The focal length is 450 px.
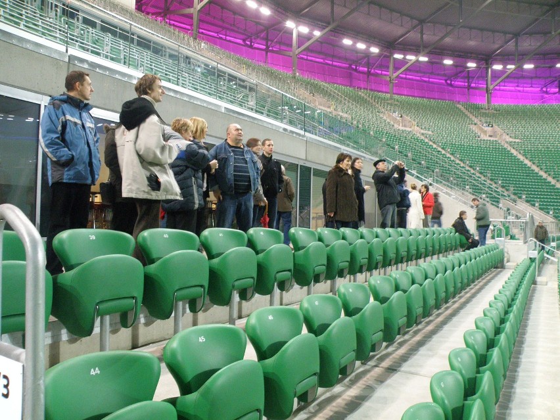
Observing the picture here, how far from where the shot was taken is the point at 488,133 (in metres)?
21.9

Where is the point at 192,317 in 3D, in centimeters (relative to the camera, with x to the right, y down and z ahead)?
(-48, 59, 246)

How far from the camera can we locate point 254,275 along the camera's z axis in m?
2.43

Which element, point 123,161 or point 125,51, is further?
point 125,51

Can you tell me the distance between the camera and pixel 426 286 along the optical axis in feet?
10.3

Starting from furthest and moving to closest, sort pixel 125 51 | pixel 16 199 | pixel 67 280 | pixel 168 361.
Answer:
pixel 125 51, pixel 16 199, pixel 67 280, pixel 168 361

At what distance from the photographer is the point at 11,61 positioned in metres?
3.14

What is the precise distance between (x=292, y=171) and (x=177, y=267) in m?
5.21

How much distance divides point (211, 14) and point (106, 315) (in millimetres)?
20860

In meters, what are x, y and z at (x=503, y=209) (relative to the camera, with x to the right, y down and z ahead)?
(6.09, -0.02, 12.19)

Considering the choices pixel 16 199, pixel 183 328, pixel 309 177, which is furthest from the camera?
pixel 309 177

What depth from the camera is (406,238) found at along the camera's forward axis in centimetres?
478

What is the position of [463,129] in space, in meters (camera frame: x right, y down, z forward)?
(8.86, -3.88, 21.69)

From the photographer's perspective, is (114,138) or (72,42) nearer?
(114,138)

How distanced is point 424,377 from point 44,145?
2308mm

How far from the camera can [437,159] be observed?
1413 cm

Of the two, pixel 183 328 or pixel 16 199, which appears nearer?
pixel 183 328

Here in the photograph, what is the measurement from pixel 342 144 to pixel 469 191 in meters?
5.53

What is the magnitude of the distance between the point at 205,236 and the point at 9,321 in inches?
47.0

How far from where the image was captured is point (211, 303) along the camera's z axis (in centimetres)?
248

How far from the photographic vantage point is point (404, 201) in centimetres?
661

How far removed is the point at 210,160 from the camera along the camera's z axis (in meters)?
3.25

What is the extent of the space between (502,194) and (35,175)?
44.6ft
